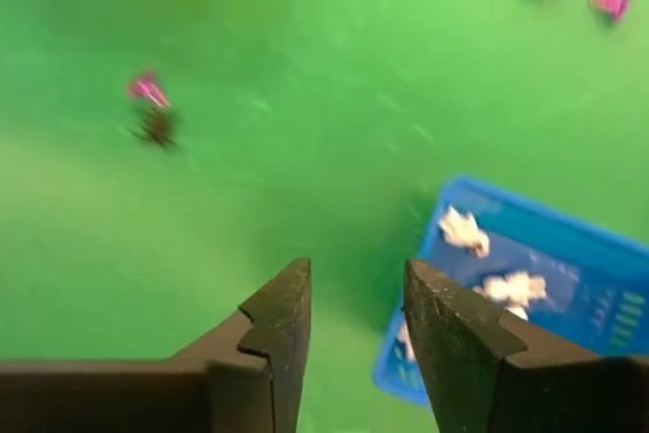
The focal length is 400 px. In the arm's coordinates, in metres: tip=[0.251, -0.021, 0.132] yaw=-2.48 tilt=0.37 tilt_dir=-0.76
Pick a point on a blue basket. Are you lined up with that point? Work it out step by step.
Blue basket: pixel (548, 314)
Where the gripper would land: (361, 246)
Gap right in the image ≈ 0.116 m
Gap up in the image ≈ -0.041 m
Image right, in the arm's axes = (cos(yaw), sin(yaw)) = (cos(-2.48), sin(-2.48)) = (-0.789, -0.614)
Image up, in the arm's axes = (-sin(yaw), cos(yaw)) = (0.614, -0.789)
Move = gap right × image right + gap up × image up = 0.116 × (-0.789, -0.614) + (-0.041) × (0.614, -0.789) = (-0.117, -0.039) m
Target = tip + move = (0.251, -0.021) + (-0.117, -0.039) = (0.134, -0.060) m
Distance to move = √((-0.117)² + (-0.039)²) = 0.123 m
Lined up (within 0.02 m)? 0.123 ≥ 0.02, so no
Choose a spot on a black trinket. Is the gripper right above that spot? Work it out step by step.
Black trinket: pixel (153, 110)
Where the gripper would land: (361, 246)
Gap right in the image ≈ -0.135 m
Gap up in the image ≈ 0.087 m
Image right, in the arm's axes = (cos(yaw), sin(yaw)) = (cos(-2.48), sin(-2.48)) = (-0.789, -0.614)
Image up, in the arm's axes = (-sin(yaw), cos(yaw)) = (0.614, -0.789)
Move = gap right × image right + gap up × image up = -0.135 × (-0.789, -0.614) + 0.087 × (0.614, -0.789) = (0.160, 0.014) m
Target = tip + move = (0.251, -0.021) + (0.160, 0.014) = (0.411, -0.007) m
Distance to move = √(0.160² + 0.014²) = 0.161 m
Lined up (within 0.02 m)? 0.161 ≥ 0.02, so no
